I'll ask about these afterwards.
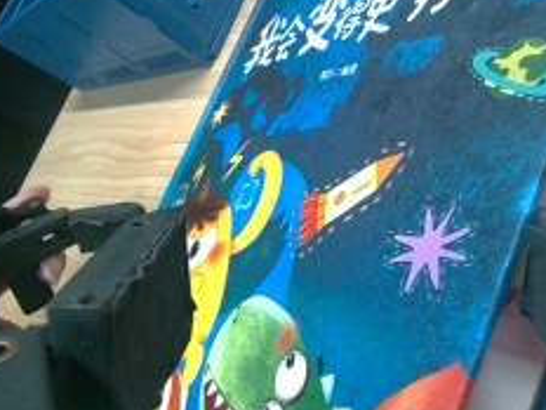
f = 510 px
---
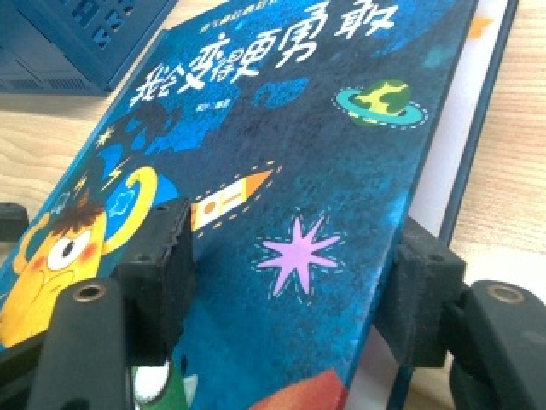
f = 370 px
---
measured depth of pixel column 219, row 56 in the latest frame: 21 centimetres
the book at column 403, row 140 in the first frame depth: 16 centimetres
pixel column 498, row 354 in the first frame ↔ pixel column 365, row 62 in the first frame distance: 13 centimetres
